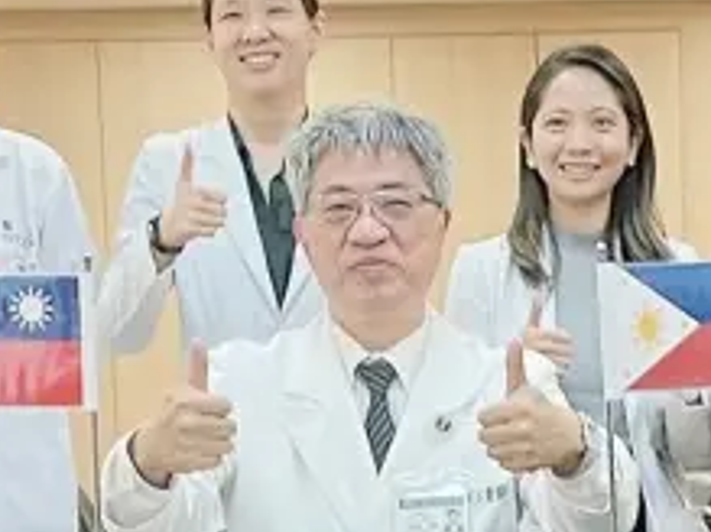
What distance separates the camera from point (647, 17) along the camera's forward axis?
7753 mm

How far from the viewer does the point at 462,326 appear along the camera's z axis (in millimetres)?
3147

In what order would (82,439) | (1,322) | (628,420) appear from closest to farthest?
(1,322) < (628,420) < (82,439)

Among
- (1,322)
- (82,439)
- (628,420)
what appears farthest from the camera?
(82,439)

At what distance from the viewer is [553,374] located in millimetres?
2735

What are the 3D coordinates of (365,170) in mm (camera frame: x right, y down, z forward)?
(11, -111, 2564)

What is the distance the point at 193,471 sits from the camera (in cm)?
253

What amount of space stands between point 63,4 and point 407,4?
118 cm

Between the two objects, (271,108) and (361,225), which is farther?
(271,108)

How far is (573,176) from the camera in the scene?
3.02 m

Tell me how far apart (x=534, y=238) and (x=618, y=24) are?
189 inches

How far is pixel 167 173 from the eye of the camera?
11.1ft

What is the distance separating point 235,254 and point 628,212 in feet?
2.01

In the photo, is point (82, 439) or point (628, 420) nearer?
point (628, 420)

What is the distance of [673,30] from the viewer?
306 inches

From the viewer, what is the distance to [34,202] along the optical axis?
3317 millimetres

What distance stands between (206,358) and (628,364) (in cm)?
50

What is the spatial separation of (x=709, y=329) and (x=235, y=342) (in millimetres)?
836

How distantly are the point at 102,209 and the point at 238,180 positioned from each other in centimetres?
447

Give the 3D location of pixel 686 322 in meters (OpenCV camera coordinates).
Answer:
(0.35, 0.06, 2.36)

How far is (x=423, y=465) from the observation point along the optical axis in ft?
8.66

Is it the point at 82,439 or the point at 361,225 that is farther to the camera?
the point at 82,439

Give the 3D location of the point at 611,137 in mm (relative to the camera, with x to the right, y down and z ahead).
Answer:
(346, -173, 2992)
